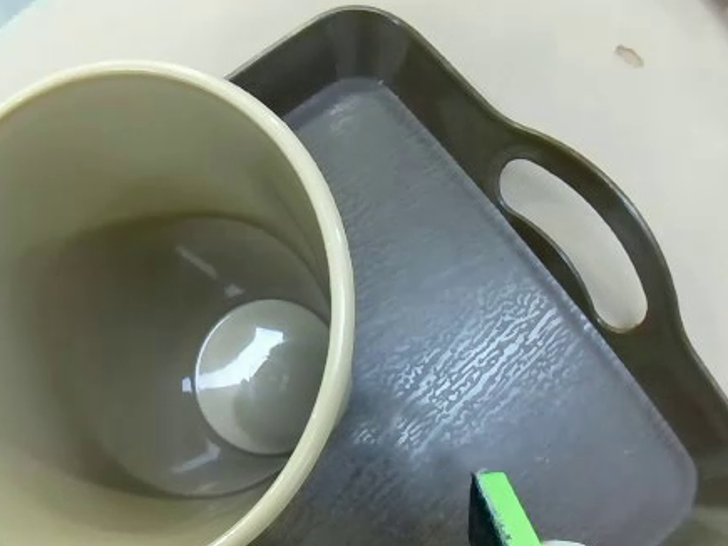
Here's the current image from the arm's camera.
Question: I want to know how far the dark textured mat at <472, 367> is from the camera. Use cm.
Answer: 24.2 cm

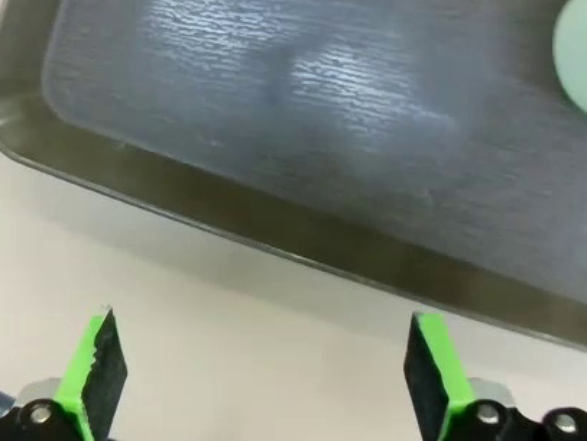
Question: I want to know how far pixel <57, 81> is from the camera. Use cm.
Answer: 22.3 cm

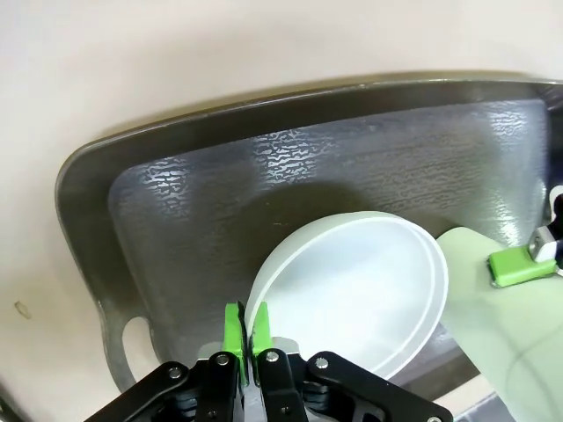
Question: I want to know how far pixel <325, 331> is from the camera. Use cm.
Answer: 17.4 cm

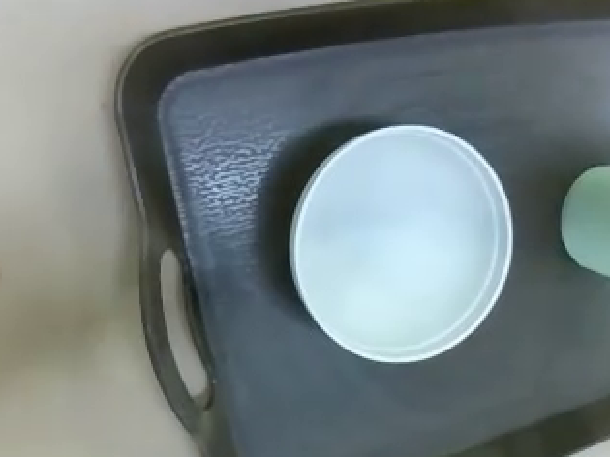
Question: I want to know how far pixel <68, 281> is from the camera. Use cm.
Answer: 34.2 cm

